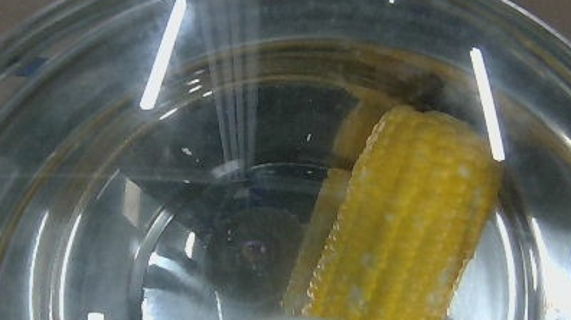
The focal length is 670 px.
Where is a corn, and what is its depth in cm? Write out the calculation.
Pixel: (414, 228)
Opposite edges: (341, 205), (467, 262)
Size in the image = sqrt((467 - 341)^2 + (262 - 205)^2) = 138 px
Physical size: about 4.8 cm
Depth = focal length * physical size / size in the image = 670 * 4.8 / 138 = 23.3 cm
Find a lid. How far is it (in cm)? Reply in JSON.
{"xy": [137, 244], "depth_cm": 25.5}
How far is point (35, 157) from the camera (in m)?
0.20
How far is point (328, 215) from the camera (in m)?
0.25
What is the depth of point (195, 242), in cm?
26.8
